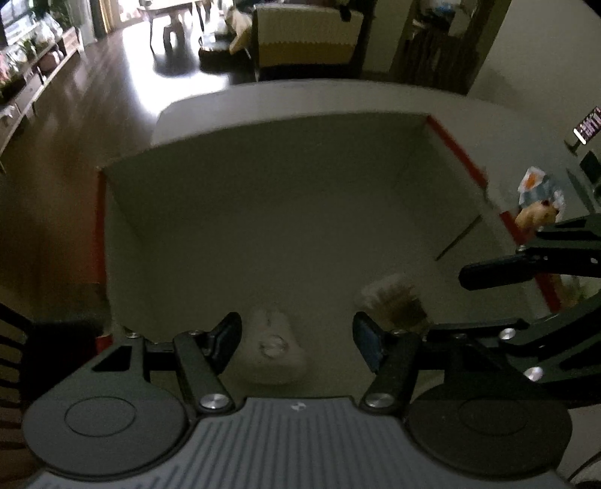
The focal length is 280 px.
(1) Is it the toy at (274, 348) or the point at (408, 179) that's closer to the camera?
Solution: toy at (274, 348)
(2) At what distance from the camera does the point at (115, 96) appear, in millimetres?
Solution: 1594
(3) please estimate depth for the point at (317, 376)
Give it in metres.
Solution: 0.198
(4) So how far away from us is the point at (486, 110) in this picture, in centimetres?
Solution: 49.5
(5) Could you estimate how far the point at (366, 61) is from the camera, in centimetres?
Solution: 169.5
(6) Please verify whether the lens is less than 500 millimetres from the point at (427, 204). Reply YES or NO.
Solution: YES
